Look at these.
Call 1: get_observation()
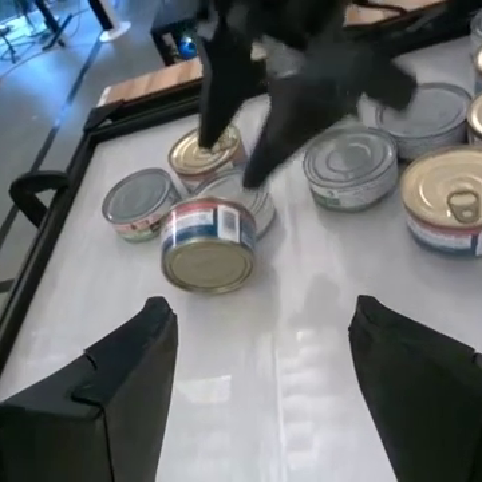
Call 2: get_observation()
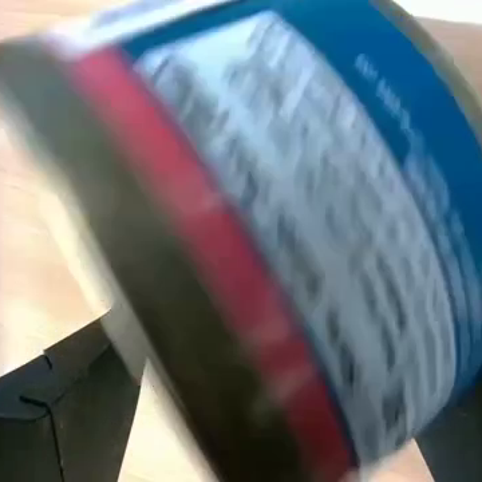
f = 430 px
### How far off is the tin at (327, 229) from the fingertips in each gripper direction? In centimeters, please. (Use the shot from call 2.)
0.3 cm right, 3.9 cm up and 4.7 cm back to get there.

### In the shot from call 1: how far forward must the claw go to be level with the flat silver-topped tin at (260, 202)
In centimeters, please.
Approx. 31.8 cm.

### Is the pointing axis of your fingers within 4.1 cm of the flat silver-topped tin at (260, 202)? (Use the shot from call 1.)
no

